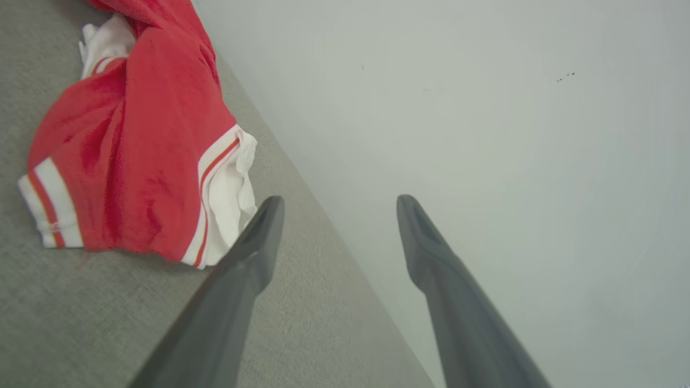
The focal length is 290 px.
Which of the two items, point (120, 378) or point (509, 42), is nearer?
point (120, 378)

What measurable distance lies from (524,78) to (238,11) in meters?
0.58

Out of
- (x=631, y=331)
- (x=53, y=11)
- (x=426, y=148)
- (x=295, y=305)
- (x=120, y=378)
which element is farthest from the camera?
(x=631, y=331)

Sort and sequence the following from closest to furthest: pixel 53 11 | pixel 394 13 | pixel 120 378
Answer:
pixel 120 378, pixel 53 11, pixel 394 13

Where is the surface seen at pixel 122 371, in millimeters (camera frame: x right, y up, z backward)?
(-115, -92, -145)

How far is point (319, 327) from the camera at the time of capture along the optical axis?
30.8 cm

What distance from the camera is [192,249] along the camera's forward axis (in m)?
0.17

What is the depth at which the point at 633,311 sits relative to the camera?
0.77 m

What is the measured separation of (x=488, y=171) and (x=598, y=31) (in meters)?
0.33

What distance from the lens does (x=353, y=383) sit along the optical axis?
323 mm

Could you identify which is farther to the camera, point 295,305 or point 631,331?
point 631,331

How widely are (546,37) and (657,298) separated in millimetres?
808

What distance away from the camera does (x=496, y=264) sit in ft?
2.41

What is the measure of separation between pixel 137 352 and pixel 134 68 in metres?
0.16

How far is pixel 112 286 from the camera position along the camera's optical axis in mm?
155

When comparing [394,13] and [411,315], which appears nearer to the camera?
[394,13]

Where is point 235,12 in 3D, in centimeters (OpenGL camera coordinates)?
(-21.5, 35.4, -53.7)

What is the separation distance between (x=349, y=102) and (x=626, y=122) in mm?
588

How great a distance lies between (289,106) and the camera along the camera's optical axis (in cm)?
60.5

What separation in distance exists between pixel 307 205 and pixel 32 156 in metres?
0.30

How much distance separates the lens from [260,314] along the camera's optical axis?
0.793ft

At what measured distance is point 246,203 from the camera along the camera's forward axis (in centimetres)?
23.6

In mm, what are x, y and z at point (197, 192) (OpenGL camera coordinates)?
(-95, 1, -183)
